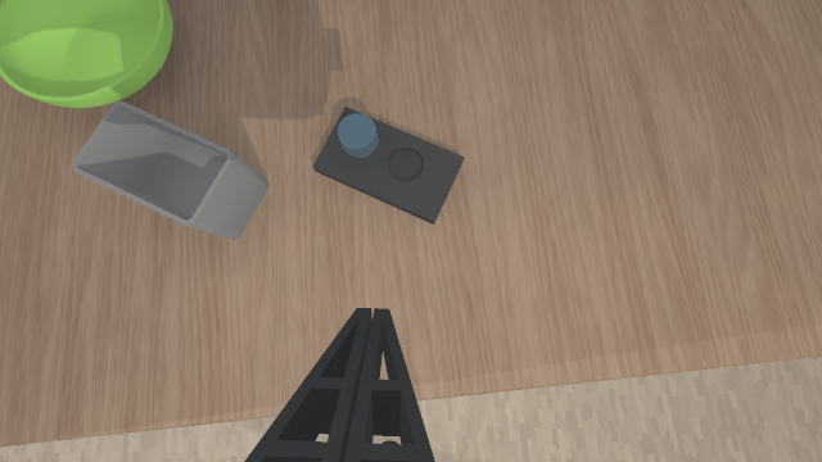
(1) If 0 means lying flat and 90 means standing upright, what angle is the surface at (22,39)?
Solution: 55°
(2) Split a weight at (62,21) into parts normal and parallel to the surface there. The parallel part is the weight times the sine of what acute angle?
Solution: 30°
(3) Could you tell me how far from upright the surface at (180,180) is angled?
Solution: 90°
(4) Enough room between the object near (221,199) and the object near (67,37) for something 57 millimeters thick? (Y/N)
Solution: N
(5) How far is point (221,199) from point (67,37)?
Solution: 207 millimeters
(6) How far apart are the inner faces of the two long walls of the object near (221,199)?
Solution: 42 millimeters
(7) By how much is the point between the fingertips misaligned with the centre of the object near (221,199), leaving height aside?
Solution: 158 millimeters
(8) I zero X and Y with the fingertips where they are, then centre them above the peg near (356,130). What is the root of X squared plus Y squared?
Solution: 115 millimeters
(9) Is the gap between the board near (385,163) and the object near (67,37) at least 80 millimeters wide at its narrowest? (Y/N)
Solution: Y
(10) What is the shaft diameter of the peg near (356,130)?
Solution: 25 millimeters
